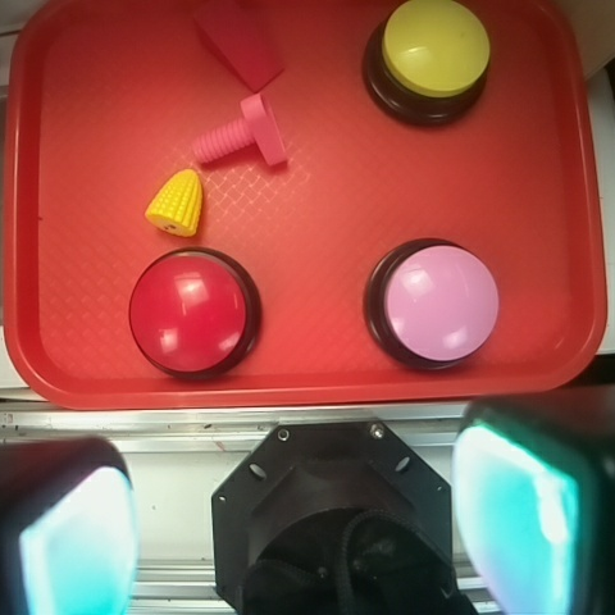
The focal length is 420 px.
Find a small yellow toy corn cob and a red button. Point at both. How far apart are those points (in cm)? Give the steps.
Small yellow toy corn cob: at (176, 204), depth ≈ 26.6 cm
Red button: at (192, 310), depth ≈ 25.2 cm
Difference in the image plane ≈ 6.9 cm
Depth difference = 26.6 − 25.2 = 1.4 cm
Total distance = √(difference in the image plane² + depth difference²) = √(6.9² + 1.4²) = 7.0 cm
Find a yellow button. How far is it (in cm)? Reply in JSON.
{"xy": [432, 59], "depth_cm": 26.6}
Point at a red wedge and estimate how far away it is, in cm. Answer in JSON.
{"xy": [240, 37], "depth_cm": 29.0}
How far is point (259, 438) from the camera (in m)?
0.284
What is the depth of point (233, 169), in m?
0.292
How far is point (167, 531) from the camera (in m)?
0.280
